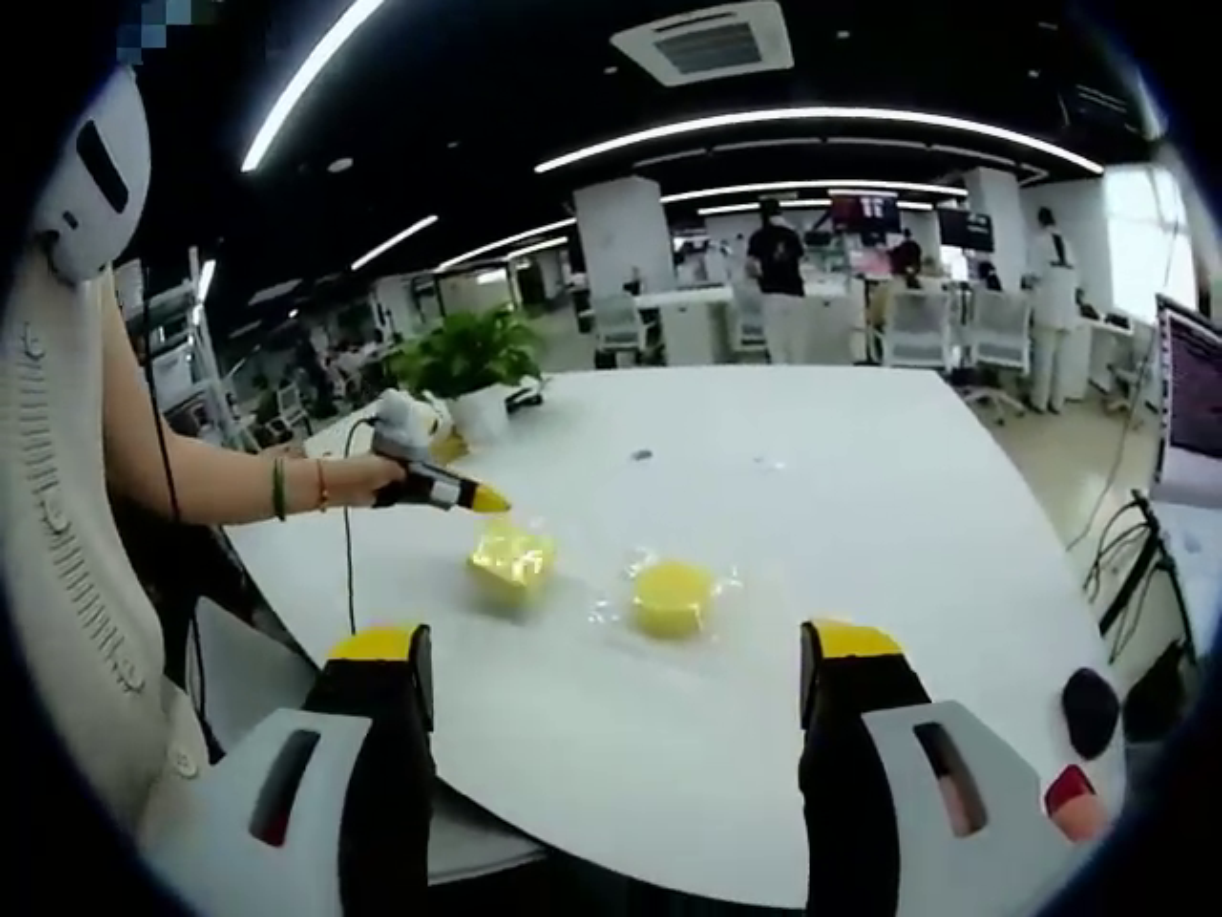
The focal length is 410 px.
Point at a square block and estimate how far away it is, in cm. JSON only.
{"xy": [510, 556], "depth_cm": 45.8}
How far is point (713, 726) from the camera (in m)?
0.263
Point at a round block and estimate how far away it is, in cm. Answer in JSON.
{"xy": [671, 593], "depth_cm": 36.7}
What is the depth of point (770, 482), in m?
0.570
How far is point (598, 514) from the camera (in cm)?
58.4
